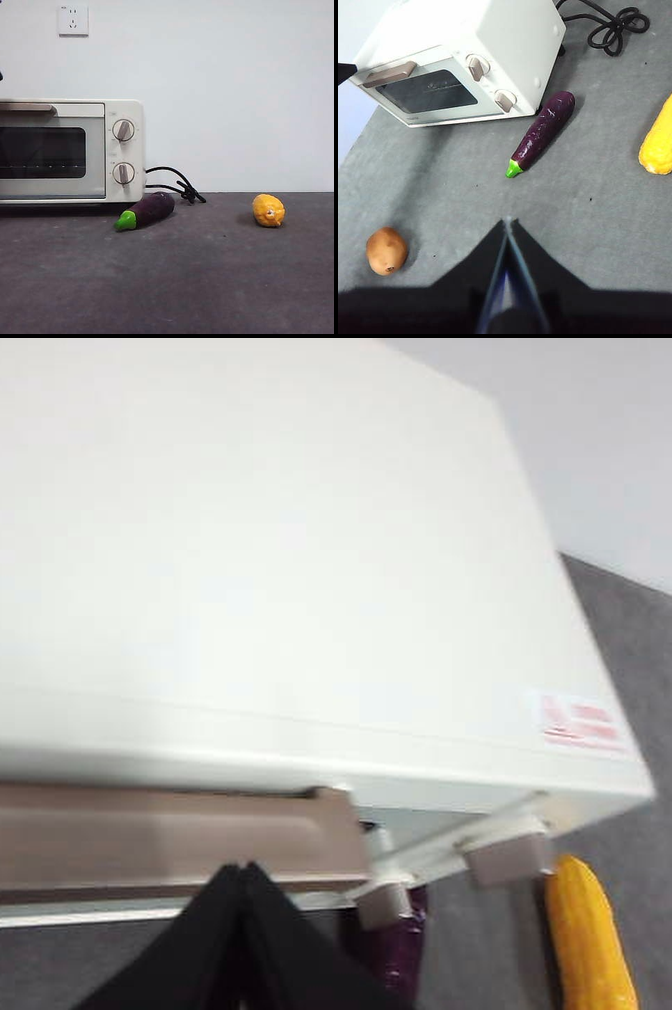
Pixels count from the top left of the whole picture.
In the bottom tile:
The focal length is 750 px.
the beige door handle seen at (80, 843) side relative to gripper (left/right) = left
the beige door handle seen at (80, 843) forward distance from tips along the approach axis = 4.3 centimetres
